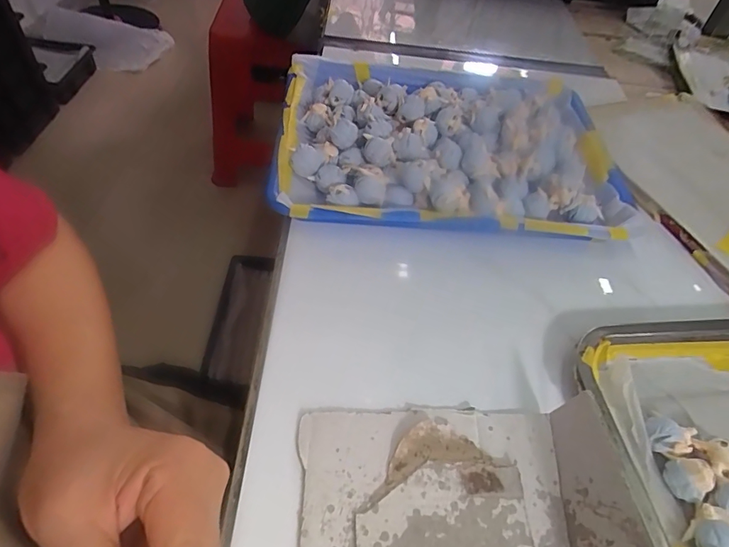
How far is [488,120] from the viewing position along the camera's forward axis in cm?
46.4

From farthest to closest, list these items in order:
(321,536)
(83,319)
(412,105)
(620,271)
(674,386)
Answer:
1. (412,105)
2. (620,271)
3. (674,386)
4. (83,319)
5. (321,536)

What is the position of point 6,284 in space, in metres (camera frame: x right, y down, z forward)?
(-0.207, 0.006, 0.267)

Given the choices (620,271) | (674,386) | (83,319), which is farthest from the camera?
(620,271)

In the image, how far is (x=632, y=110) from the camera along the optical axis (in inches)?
22.00

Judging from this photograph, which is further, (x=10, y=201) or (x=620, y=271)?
(x=620, y=271)

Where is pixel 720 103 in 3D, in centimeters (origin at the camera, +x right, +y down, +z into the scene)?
(46.9, -22.4, 61.0)

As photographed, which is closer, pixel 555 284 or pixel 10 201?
pixel 10 201

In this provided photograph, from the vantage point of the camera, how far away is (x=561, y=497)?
28.0cm

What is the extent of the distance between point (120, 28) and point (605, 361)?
2.239m

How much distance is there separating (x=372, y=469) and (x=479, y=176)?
269 millimetres

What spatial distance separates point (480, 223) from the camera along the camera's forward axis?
396 millimetres

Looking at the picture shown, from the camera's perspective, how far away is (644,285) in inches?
15.29

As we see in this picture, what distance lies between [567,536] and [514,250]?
0.704 feet

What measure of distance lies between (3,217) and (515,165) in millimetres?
402

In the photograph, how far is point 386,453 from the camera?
28.7 centimetres

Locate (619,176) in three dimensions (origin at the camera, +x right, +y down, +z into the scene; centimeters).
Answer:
(25.4, -9.7, 46.1)

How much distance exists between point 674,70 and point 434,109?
529 mm

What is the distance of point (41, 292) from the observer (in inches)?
11.02

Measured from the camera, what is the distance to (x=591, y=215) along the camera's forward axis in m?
0.426

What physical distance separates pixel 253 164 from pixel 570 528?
5.067ft

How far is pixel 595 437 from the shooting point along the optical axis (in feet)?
0.887

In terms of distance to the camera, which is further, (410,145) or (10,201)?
(410,145)
